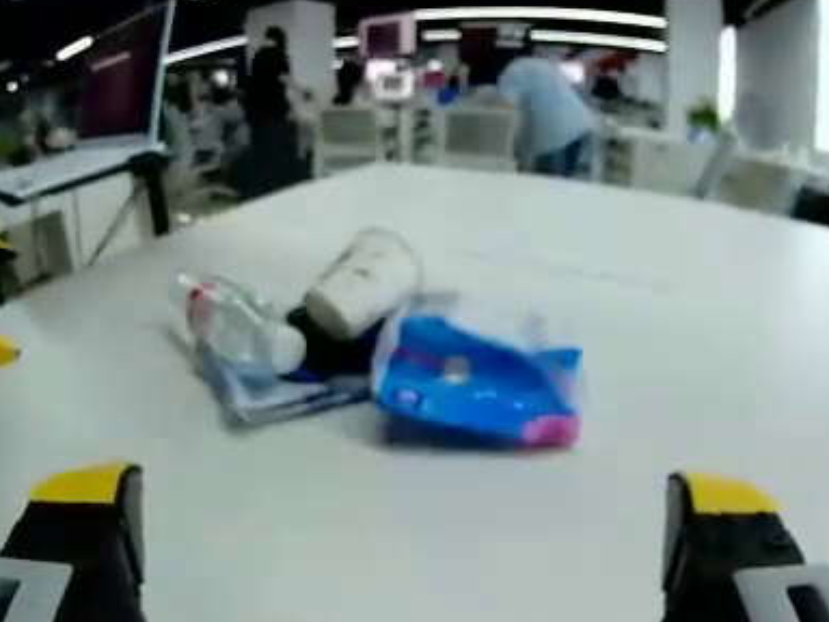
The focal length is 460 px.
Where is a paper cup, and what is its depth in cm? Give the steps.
Position in the image: (372, 277)
Edges: (321, 328), (405, 244)
Apparent size = √((405 - 321)² + (328 - 244)²) = 119 px
Actual size ≈ 9.5 cm
Depth = focal length × actual size / apparent size = 460 × 9.5 / 119 = 36.7 cm
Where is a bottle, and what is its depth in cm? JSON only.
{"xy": [234, 320], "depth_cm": 32.6}
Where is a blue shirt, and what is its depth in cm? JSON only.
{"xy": [555, 119], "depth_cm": 245.7}
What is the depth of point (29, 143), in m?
3.527
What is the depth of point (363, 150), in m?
3.072
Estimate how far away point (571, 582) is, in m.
0.172
